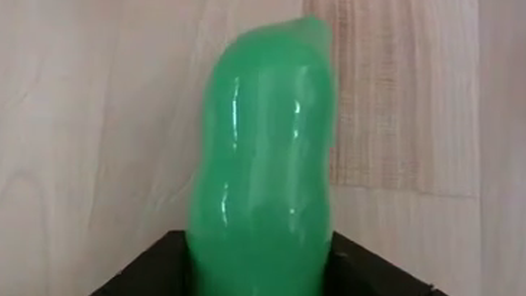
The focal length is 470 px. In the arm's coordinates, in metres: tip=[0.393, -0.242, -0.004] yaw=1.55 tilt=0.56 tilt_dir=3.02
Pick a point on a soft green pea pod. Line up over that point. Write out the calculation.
Soft green pea pod: pixel (259, 194)
Going straight down, the gripper lands at: (238, 251)
Error right in the picture ≈ -0.001 m
Error up in the picture ≈ 0.009 m
Picture right, in the arm's axes = (cos(yaw), sin(yaw)) = (cos(1.55), sin(1.55)) = (0.021, 1.000)
Picture up, in the arm's axes = (-sin(yaw), cos(yaw)) = (-1.000, 0.021)
Move = error right × picture right + error up × picture up = -0.001 × (0.021, 1.000) + 0.009 × (-1.000, 0.021) = (-0.009, -0.001) m
Goal = tip + move = (0.393, -0.242) + (-0.009, -0.001) = (0.384, -0.243) m
Length of the move = √((-0.009)² + (-0.001)²) = 0.009 m
Lined up to begin with (within 0.02 m)? 0.009 < 0.02, so yes
